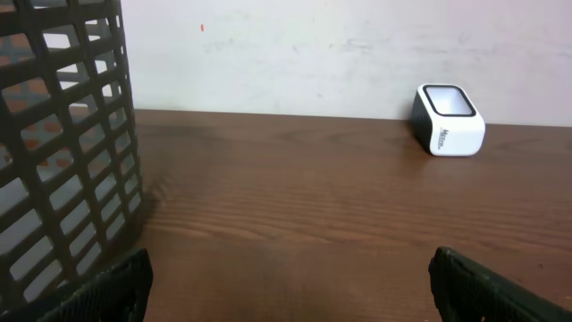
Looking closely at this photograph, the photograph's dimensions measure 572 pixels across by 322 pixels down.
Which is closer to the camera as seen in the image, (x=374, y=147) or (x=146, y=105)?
(x=374, y=147)

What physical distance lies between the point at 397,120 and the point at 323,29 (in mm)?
238

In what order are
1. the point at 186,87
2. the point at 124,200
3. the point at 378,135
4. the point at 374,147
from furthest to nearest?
the point at 186,87
the point at 378,135
the point at 374,147
the point at 124,200

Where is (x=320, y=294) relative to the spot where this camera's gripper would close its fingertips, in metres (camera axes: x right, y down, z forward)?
(0.030, 0.088, 0.169)

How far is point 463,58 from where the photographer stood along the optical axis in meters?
0.545

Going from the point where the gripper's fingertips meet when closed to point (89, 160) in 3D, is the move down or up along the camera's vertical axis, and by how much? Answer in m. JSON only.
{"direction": "up", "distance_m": 0.035}

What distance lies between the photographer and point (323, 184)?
1.344 ft

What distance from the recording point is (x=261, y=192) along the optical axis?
391mm

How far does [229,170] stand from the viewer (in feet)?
1.423

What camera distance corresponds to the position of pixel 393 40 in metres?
0.534

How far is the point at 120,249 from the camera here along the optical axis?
0.990 ft

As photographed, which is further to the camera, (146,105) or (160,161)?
(146,105)

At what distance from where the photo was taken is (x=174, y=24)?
54.1 cm

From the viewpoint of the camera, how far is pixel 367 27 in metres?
0.525

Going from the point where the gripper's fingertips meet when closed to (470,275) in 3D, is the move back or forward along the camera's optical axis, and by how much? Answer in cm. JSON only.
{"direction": "back", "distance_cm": 2.1}

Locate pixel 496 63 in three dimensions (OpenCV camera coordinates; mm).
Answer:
(396, -186, 546)

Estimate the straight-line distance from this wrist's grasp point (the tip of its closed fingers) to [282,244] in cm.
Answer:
22.6

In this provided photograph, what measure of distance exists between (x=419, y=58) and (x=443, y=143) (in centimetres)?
18.4

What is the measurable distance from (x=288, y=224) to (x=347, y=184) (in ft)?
0.384

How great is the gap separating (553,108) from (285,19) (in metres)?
0.568

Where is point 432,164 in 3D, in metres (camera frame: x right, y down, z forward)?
(0.229, 0.003, 0.460)

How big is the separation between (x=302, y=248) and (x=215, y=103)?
0.412 m

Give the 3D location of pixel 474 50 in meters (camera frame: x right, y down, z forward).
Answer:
(0.347, -0.208, 0.536)

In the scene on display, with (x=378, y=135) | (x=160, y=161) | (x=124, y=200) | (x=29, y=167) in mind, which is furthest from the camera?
(x=378, y=135)

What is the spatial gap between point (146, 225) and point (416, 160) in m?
0.405

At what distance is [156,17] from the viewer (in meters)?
0.536

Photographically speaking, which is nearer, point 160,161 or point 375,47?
point 160,161
